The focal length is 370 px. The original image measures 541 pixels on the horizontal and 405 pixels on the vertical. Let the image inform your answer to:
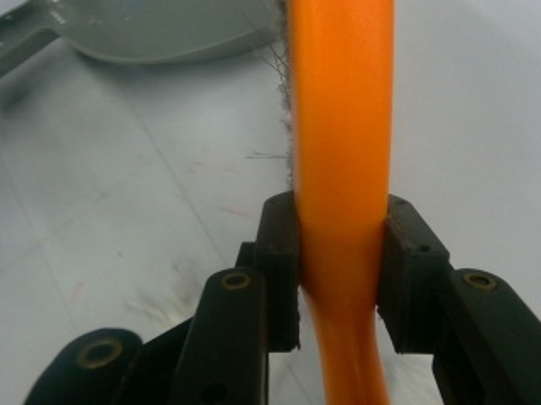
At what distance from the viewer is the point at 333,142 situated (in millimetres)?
82

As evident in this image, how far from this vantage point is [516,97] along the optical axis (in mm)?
173

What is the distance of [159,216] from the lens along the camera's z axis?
8.42 inches

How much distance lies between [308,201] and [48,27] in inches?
8.34

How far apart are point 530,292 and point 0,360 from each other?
280 millimetres

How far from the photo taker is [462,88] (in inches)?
7.12

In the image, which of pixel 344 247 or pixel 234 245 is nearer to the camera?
pixel 344 247

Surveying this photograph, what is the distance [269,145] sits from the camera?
0.205 metres

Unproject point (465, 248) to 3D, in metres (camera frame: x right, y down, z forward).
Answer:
(0.092, 0.022, 0.165)

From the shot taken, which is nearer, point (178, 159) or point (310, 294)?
point (310, 294)

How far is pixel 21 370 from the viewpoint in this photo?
216mm

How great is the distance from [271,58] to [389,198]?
5.70 inches

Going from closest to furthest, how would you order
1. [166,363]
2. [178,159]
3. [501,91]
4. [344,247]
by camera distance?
[166,363] → [344,247] → [501,91] → [178,159]

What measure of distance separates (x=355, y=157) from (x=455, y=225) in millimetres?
112

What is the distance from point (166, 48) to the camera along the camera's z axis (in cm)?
23.8

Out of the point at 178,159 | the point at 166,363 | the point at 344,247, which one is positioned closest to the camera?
the point at 166,363

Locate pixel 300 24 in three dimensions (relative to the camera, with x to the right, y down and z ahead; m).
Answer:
(0.007, -0.039, 0.080)

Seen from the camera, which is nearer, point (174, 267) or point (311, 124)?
point (311, 124)

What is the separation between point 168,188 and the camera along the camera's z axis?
0.217 metres

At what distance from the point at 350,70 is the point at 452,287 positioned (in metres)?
0.050

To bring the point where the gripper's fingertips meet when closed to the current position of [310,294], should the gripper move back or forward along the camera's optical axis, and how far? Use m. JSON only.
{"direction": "back", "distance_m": 0.017}

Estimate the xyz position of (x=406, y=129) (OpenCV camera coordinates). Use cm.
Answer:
(7.1, -3.8, 18.5)

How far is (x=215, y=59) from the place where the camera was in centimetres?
22.4

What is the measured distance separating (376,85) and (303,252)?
43 mm

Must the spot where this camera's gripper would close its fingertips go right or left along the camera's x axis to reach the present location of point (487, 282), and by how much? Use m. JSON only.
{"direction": "right", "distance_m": 0.024}

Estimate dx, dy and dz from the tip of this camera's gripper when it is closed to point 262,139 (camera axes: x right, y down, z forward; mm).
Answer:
(-22, -42, 96)

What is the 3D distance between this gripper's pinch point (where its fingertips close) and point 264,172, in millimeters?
96
